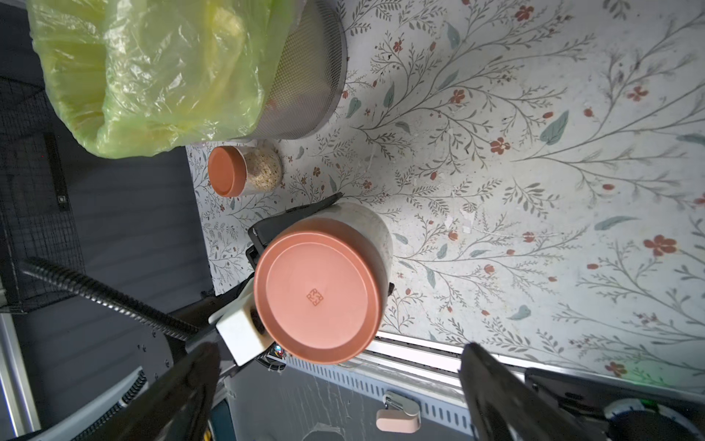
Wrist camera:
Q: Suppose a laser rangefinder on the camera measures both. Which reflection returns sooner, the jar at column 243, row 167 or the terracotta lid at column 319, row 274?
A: the terracotta lid
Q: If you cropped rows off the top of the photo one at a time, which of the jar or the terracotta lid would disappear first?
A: the jar
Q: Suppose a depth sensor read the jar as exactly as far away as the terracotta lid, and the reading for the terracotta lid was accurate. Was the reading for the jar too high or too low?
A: too low
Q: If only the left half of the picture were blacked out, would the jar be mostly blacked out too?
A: yes
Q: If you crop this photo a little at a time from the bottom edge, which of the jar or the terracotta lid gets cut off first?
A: the terracotta lid
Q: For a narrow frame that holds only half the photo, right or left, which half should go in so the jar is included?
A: left
